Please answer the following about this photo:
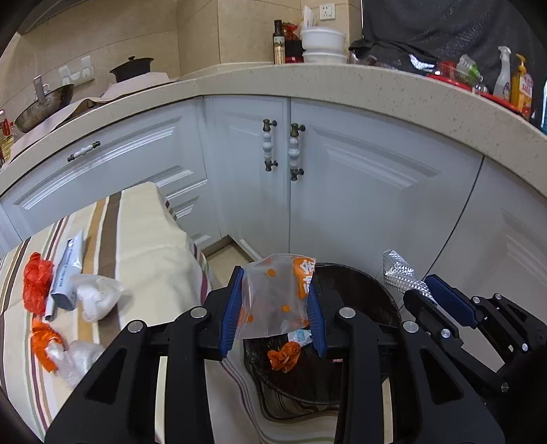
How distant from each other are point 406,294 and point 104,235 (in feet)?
1.160

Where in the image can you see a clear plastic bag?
(76, 360)

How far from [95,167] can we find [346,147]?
66.2 cm

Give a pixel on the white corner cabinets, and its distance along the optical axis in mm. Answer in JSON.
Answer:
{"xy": [343, 190], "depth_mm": 364}

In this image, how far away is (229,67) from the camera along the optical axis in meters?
0.631

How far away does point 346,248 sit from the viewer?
1.376 ft

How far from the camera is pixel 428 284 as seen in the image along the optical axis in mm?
125

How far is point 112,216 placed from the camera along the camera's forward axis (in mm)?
270

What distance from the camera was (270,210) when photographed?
58.7 centimetres

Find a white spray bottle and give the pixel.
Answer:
(503, 74)

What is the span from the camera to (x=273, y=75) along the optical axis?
31.5 centimetres

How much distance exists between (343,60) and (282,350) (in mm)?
917

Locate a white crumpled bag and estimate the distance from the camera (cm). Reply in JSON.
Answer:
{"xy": [97, 294], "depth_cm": 12.8}

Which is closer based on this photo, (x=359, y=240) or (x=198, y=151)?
(x=359, y=240)

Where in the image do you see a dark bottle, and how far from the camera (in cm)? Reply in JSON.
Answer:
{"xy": [279, 43], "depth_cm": 60.0}

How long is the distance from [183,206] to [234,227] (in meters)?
0.232

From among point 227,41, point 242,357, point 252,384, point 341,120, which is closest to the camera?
point 252,384

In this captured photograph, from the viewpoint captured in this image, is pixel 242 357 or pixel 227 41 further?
pixel 227 41

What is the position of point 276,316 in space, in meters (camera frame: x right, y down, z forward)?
(0.001, 0.056, 0.117)

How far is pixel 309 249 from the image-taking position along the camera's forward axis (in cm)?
52.8

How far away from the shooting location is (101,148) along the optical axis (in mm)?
443

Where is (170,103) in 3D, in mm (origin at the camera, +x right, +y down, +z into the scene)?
(-317, -364, 529)

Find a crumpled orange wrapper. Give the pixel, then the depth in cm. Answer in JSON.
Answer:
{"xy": [284, 356], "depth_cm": 32.8}
